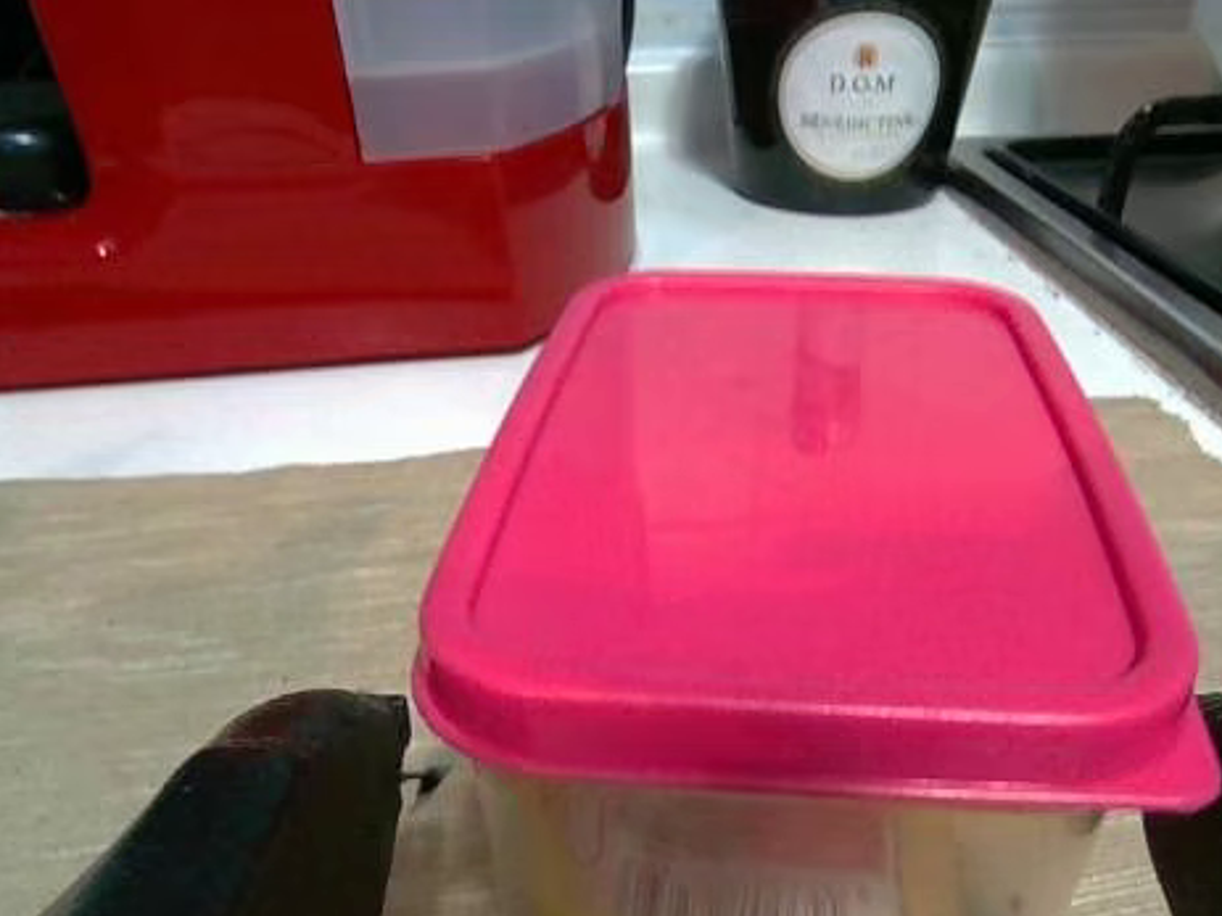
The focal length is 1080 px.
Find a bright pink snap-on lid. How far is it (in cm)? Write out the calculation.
Position in the image: (811, 513)
Edges: (460, 517), (1158, 552)
Apparent span = √((1158 − 460)² + (552 − 517)²) = 699 px
True span ≈ 6.0 cm
Distance = focal length × true span / apparent span = 1080 × 6.0 / 699 = 9.3 cm
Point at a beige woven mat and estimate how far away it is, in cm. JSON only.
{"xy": [85, 605], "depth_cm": 18.5}
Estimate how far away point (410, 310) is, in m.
0.271
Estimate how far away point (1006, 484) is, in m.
0.103
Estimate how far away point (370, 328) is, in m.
0.271
